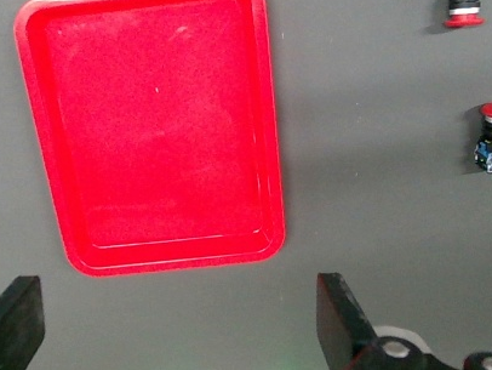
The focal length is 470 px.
Which way, up or down in the wrist camera picture, should the jaws move so they point straight at the red tray at (149, 77)?
up

How far to the side of the end effector does the red tray at (149, 77) lie, in mm?
left 59 mm

How far forward until the jaws are level with the red tray at (149, 77), in mm?
371 mm

